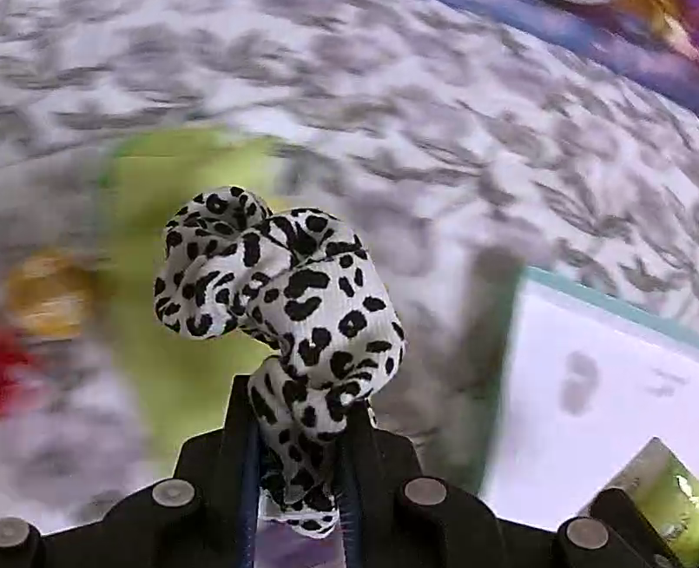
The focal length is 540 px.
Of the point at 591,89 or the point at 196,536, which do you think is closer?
the point at 196,536

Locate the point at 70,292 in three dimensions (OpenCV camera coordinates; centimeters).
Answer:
(-14.5, 0.6, 25.2)

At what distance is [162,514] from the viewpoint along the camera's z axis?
72mm

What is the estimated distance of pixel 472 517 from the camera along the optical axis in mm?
75

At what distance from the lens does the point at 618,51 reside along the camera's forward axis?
1.508 feet

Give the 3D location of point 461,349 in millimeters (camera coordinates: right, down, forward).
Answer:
(68, 40, 317)

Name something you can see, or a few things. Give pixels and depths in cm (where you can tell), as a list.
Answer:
- black-and-white leopard scrunchie (280, 300): 11.0 cm
- red hair tie (0, 366)
- tissue pack (679, 512): 14.9 cm

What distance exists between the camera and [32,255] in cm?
27.0

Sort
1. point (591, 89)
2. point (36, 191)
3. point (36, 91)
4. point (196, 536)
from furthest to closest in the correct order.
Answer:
1. point (591, 89)
2. point (36, 91)
3. point (36, 191)
4. point (196, 536)

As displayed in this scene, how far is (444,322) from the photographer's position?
1.052ft

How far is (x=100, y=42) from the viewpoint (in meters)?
0.341

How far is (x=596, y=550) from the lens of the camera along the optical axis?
0.066 meters

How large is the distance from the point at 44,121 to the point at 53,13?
4.71 inches

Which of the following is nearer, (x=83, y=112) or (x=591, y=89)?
(x=83, y=112)

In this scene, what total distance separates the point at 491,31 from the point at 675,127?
0.229 metres

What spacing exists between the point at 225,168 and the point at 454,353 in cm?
17.6

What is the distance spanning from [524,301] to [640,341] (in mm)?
107

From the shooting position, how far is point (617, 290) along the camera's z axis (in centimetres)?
36.6
